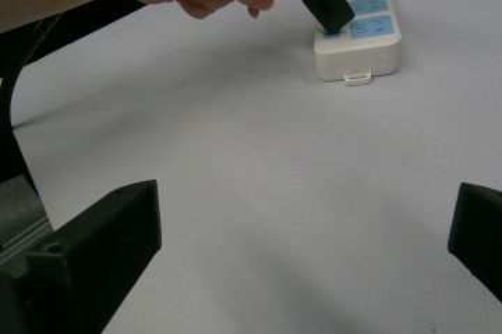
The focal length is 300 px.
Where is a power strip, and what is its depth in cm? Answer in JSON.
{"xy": [356, 52], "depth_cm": 24.2}
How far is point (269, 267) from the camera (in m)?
0.173
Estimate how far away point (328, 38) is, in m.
0.258
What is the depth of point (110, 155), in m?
0.276
